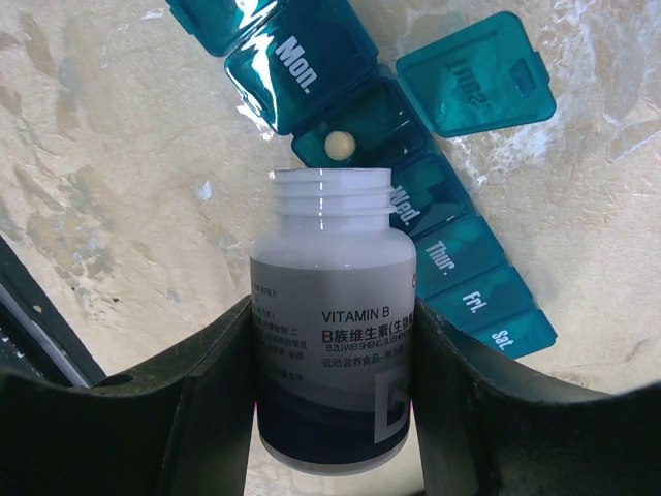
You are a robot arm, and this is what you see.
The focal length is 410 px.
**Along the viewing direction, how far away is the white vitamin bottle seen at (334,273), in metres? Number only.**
0.100

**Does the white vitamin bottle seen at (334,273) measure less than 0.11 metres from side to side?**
yes

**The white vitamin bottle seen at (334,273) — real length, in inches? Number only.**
3.3

